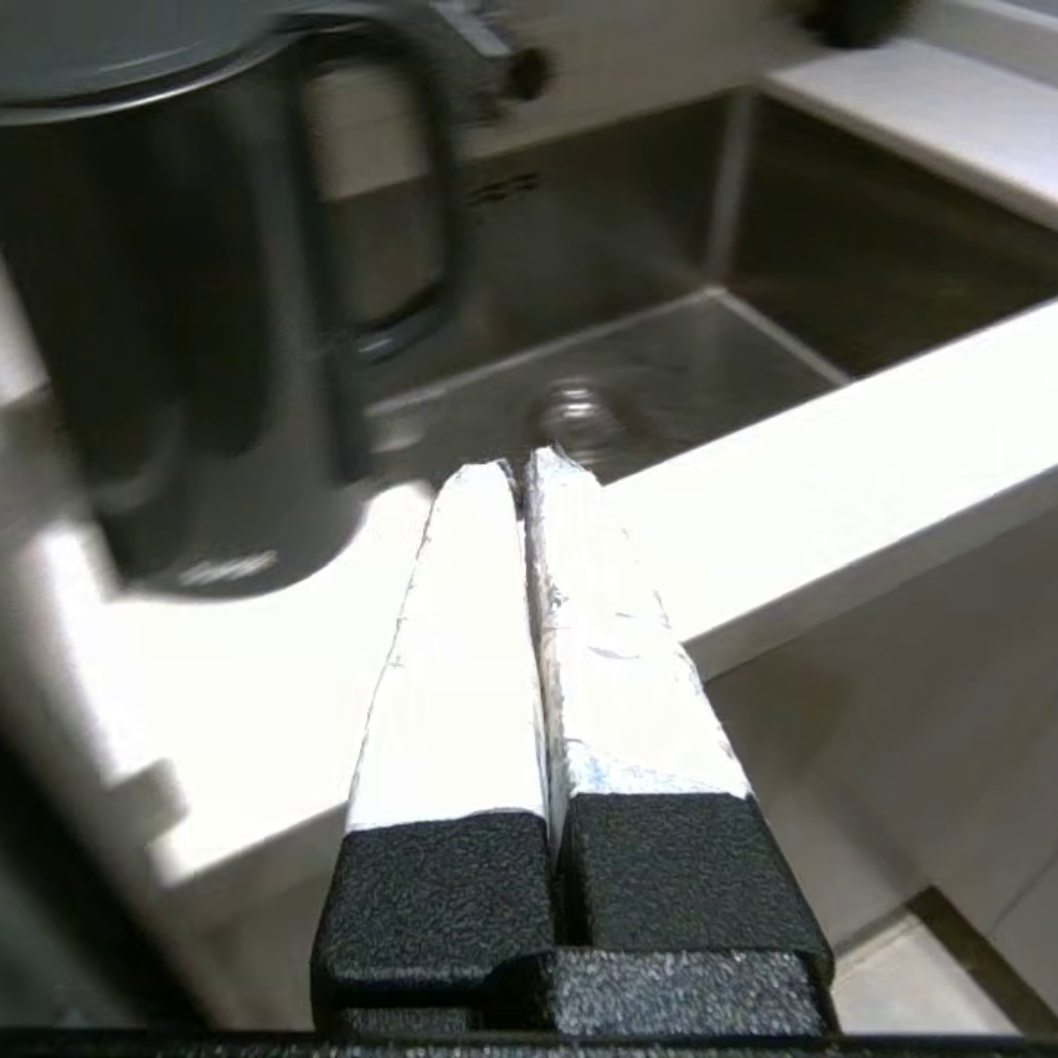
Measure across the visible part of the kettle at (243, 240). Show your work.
Real size ≈ 18.0 cm
Opposite edges: (38, 347), (451, 132)
Apparent size = √((451 − 38)² + (347 − 132)²) = 466 px
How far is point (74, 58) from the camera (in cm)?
30.0
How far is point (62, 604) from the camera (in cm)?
40.1
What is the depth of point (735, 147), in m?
0.88
